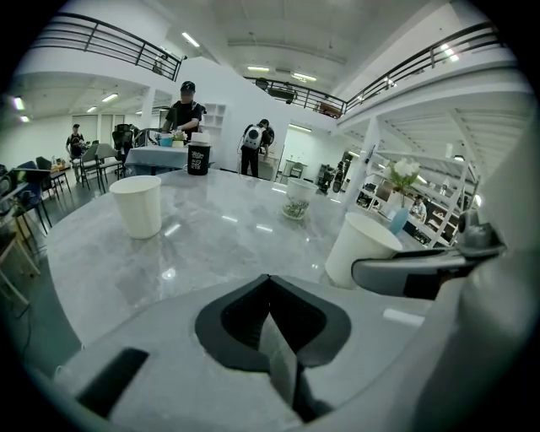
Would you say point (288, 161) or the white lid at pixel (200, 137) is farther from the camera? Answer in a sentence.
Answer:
I think point (288, 161).
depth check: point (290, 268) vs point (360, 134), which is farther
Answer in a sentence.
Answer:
Point (360, 134) is the more distant one.
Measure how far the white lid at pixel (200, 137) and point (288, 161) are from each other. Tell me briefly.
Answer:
About 549.0 cm, straight-line.
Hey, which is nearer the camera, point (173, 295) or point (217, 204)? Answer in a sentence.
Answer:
Pretty sure it's point (173, 295).
